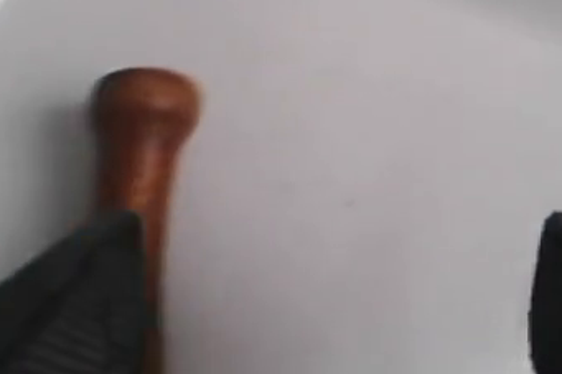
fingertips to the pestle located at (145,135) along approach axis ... 0.064 m
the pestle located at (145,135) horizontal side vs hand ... Left
